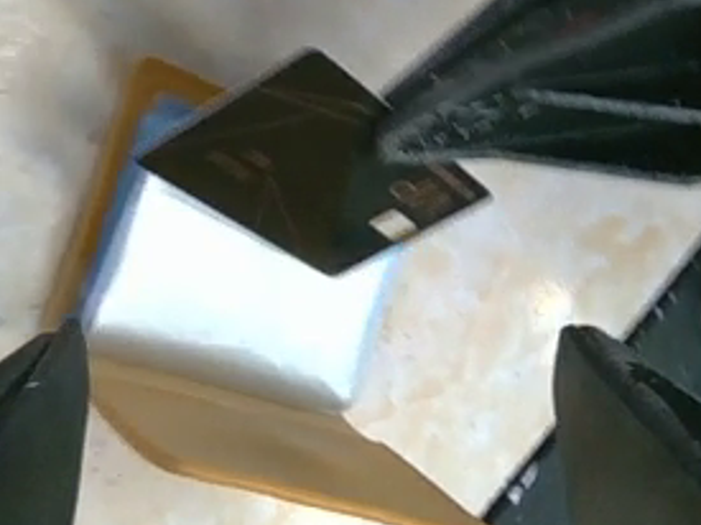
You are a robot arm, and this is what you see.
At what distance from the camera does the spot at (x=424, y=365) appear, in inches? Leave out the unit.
14.8
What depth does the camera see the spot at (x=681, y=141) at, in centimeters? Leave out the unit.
26.1
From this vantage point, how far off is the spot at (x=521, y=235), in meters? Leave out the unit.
0.397
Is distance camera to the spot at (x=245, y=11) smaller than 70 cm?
Yes.
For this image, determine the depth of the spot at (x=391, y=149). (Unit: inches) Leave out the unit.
10.3
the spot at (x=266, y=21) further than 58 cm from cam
No.
